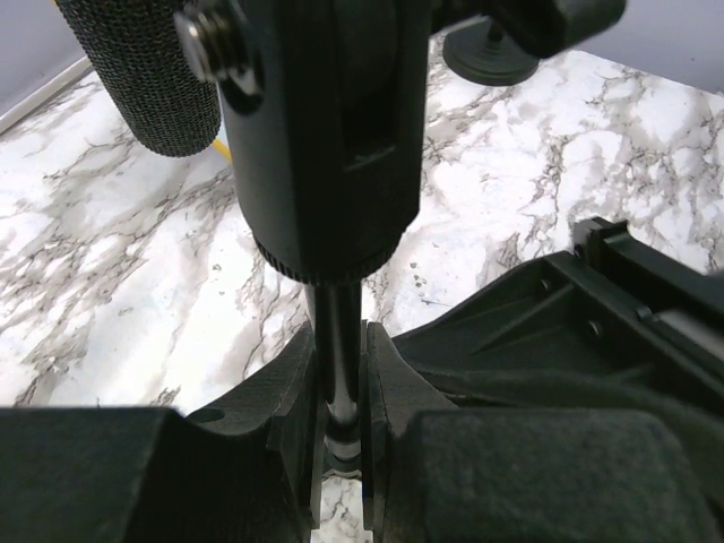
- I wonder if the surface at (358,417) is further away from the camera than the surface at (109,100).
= no
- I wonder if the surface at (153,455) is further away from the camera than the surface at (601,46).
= no
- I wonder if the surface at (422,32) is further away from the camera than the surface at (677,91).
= no
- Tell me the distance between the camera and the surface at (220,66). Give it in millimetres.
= 55
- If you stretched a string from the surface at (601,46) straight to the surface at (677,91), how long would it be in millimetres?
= 103
